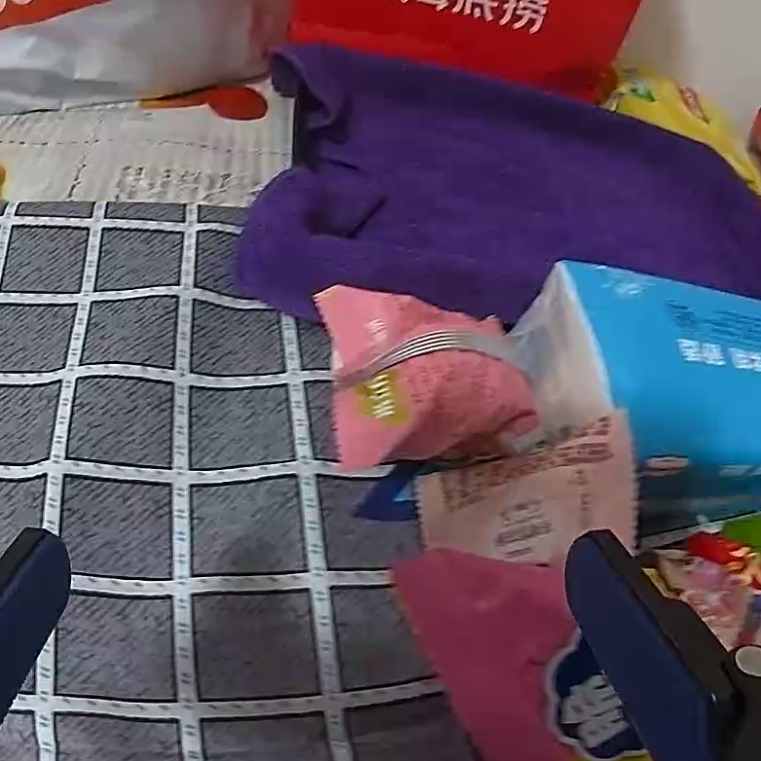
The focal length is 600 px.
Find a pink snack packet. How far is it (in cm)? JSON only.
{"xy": [456, 401], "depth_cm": 17.0}
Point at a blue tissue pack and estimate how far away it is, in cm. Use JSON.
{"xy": [727, 387], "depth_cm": 18.0}
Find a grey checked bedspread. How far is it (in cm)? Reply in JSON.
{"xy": [230, 757], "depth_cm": 14.1}
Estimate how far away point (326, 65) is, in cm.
33.6
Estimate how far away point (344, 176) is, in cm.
30.1
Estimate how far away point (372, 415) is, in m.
0.17
